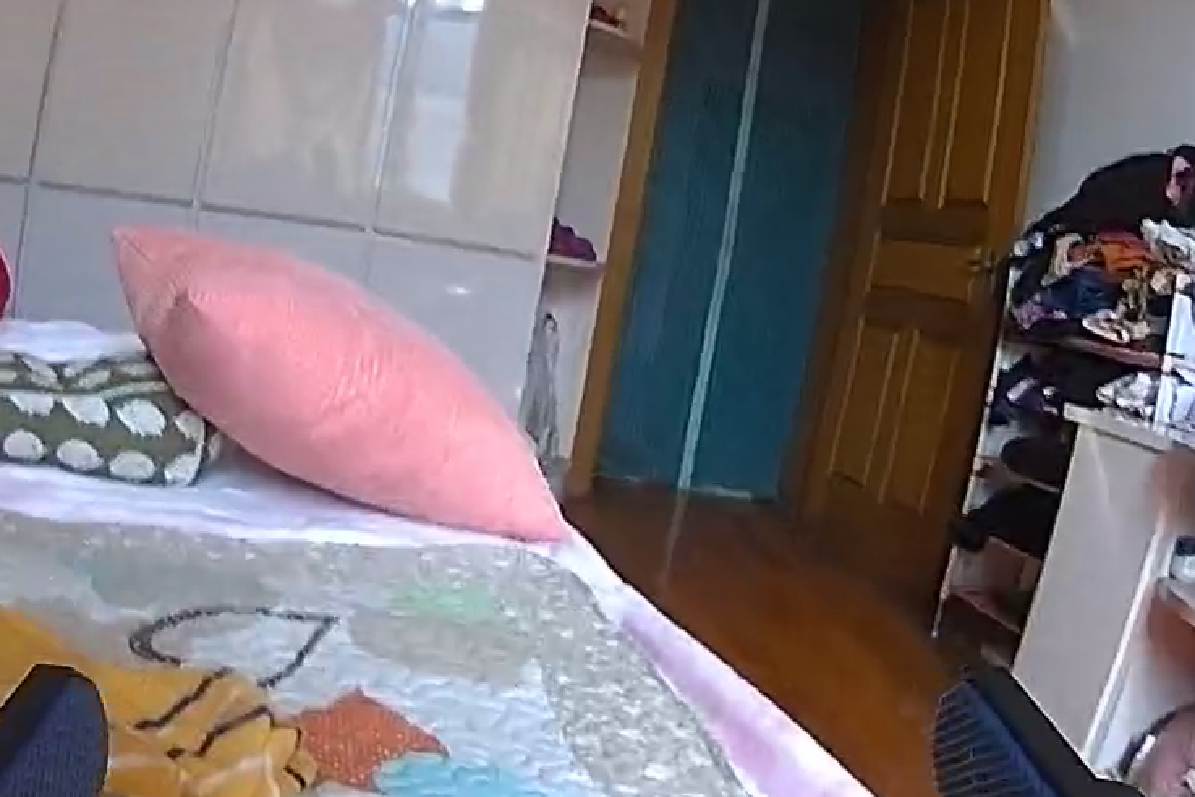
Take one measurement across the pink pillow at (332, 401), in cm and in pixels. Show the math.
True span ≈ 16.2 cm
Edges: (296, 474), (382, 303)
Apparent span = √((382 − 296)² + (474 − 303)²) = 191 px
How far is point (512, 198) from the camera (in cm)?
238.1
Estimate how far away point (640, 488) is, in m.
3.465
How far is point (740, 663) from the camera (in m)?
2.063
